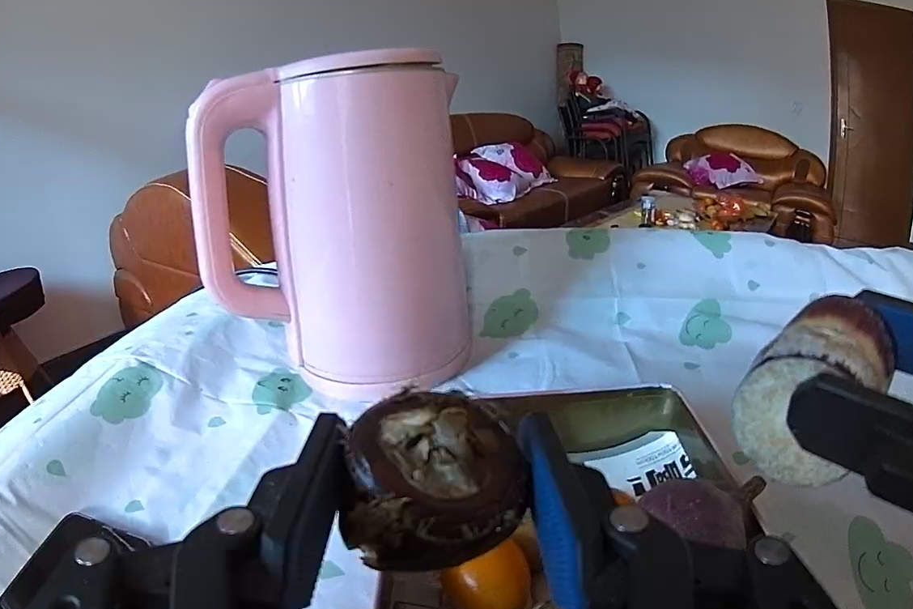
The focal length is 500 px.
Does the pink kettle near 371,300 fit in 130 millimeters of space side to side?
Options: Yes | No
No

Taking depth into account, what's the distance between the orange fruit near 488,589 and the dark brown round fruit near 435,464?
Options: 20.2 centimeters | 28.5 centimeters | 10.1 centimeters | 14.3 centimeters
10.1 centimeters

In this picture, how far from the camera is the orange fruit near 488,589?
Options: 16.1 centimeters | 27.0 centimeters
16.1 centimeters

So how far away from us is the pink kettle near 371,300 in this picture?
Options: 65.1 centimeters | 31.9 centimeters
31.9 centimeters

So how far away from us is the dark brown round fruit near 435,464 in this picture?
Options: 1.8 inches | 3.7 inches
3.7 inches

